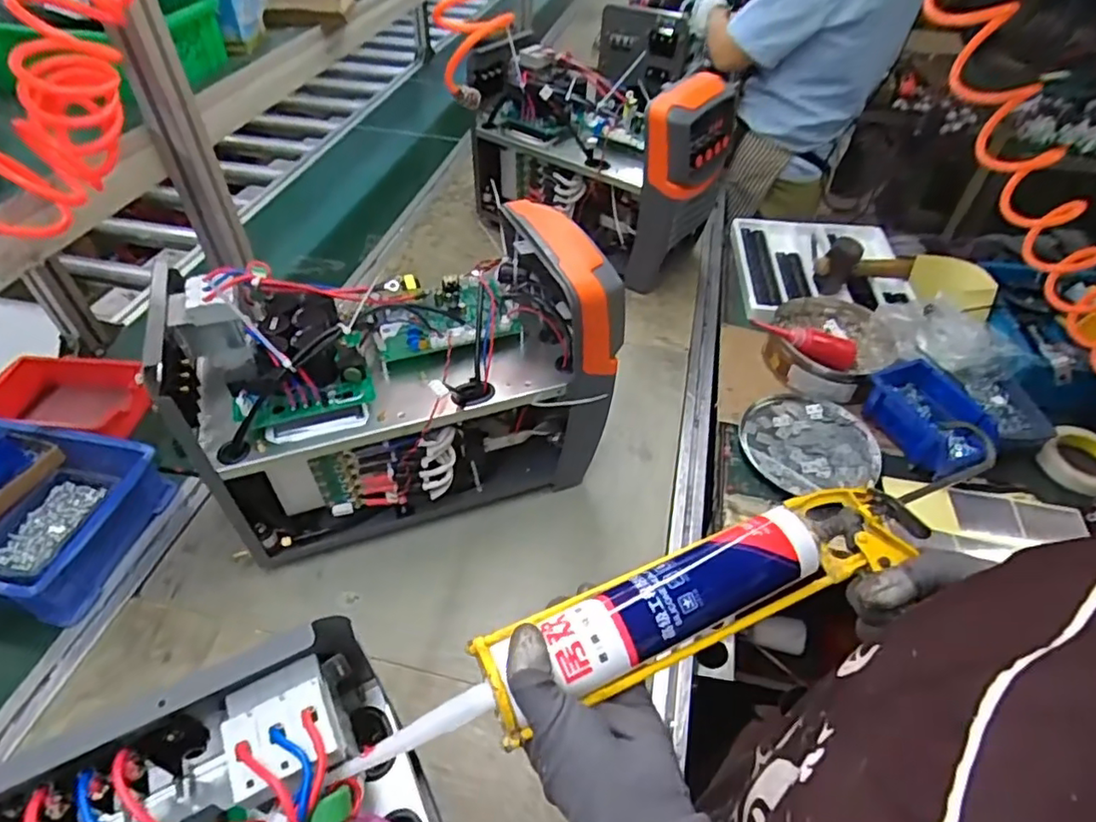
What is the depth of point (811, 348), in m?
0.906
